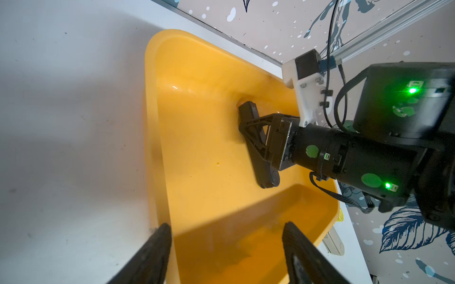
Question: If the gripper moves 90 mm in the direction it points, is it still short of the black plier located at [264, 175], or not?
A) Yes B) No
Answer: A

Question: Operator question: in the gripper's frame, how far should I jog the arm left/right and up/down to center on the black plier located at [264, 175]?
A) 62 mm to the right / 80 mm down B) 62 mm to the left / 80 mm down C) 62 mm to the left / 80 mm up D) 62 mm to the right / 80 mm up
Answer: A

